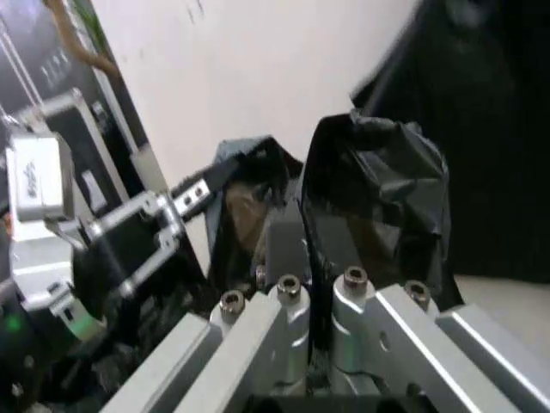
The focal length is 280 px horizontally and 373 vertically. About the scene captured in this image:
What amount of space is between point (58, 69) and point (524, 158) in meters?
1.77

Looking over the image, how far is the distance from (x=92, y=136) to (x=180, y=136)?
1.726 feet

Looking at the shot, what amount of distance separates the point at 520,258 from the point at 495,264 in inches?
1.17

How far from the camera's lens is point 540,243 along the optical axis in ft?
1.22

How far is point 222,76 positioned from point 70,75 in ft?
3.87

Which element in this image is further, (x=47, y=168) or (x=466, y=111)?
(x=466, y=111)

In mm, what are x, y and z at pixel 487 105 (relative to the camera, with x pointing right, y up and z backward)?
(272, 97, -348)

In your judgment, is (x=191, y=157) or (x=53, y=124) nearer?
(x=191, y=157)

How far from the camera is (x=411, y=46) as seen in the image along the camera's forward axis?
372 mm

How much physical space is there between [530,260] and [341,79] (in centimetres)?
33.7

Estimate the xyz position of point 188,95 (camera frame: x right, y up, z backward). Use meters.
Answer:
(-0.194, 0.198, -0.653)

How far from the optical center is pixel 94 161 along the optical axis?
102.7 cm

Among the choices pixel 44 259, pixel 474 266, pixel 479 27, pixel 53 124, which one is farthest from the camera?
pixel 53 124

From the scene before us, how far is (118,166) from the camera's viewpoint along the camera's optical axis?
115.9 cm

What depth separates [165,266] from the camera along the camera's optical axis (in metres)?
0.19

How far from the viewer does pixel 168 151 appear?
772 millimetres

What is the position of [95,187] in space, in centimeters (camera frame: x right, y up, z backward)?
(-65.1, 5.8, -103.0)

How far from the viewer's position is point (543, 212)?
0.36m

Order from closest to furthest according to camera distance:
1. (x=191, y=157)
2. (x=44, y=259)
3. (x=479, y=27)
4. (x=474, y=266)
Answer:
(x=44, y=259) < (x=479, y=27) < (x=474, y=266) < (x=191, y=157)

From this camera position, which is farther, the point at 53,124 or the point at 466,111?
the point at 53,124

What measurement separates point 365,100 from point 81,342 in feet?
1.40

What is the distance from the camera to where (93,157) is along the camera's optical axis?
1025 mm

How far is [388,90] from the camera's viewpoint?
403 millimetres
